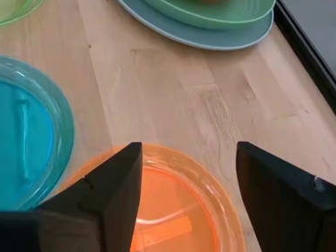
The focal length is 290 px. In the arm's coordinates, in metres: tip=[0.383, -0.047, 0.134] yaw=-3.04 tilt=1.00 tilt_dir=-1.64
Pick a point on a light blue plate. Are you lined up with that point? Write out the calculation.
Light blue plate: at (168, 27)
Going straight down, the gripper lands at: (124, 230)
Gap right in the image ≈ 0.031 m
Gap up in the image ≈ 0.224 m
Image right, in the arm's axes = (cos(yaw), sin(yaw)) = (cos(-3.04), sin(-3.04)) = (-0.995, -0.101)
Image up, in the arm's axes = (-sin(yaw), cos(yaw)) = (0.101, -0.995)
Move = gap right × image right + gap up × image up = 0.031 × (-0.995, -0.101) + 0.224 × (0.101, -0.995) = (-0.008, -0.226) m
New position = tip + move = (0.383, -0.047) + (-0.008, -0.226) = (0.375, -0.273) m
Length of the move = √((-0.008)² + (-0.226)²) = 0.226 m
Lined up (within 0.02 m)? 0.226 ≥ 0.02, so no
